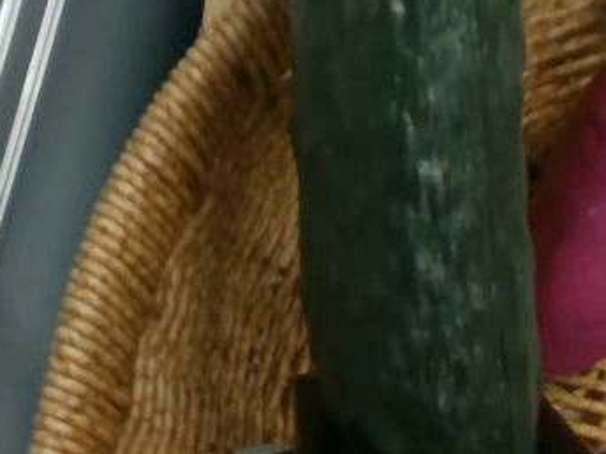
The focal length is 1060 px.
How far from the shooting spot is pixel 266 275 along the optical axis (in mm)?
236

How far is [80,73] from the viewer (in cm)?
53.8

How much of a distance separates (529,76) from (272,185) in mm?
65

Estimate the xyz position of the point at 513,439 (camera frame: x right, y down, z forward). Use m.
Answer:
(0.027, 0.028, 0.141)

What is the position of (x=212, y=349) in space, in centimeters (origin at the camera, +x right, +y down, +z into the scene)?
(-1.9, 2.6, 22.7)

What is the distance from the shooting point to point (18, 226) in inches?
17.45

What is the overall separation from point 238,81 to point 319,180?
0.254 ft

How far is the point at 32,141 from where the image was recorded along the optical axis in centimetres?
41.6

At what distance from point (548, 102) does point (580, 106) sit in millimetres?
16

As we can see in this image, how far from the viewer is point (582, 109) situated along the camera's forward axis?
0.228m

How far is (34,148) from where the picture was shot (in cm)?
42.0

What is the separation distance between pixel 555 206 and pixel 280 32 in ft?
0.222

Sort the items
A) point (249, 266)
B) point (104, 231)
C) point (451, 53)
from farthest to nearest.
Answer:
point (249, 266), point (104, 231), point (451, 53)

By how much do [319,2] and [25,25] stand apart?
28.8cm

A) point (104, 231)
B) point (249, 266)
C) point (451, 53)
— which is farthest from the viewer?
point (249, 266)

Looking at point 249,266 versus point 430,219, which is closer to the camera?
point 430,219

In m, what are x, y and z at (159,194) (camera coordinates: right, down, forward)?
(-0.028, -0.006, 0.206)

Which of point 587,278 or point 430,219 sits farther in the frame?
point 587,278

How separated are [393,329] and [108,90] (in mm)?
464

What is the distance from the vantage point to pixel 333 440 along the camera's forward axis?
144mm

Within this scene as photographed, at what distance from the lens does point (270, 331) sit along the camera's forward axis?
0.238 meters

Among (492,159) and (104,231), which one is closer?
(492,159)

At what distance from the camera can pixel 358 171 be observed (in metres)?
0.135
